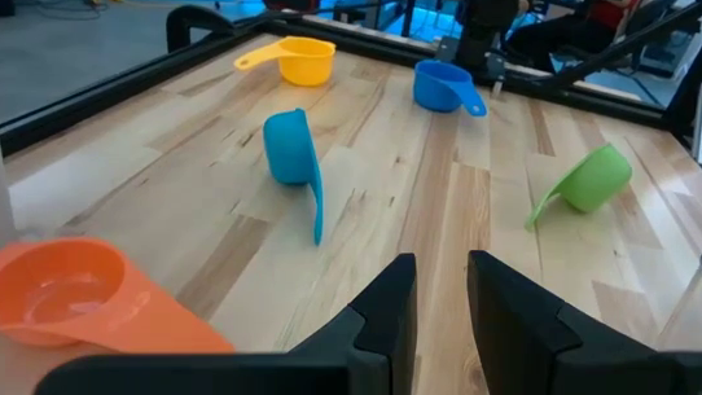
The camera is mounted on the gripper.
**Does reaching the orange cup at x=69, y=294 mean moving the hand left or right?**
Left

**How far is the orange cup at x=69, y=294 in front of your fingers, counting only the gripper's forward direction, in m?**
Approx. 0.107 m

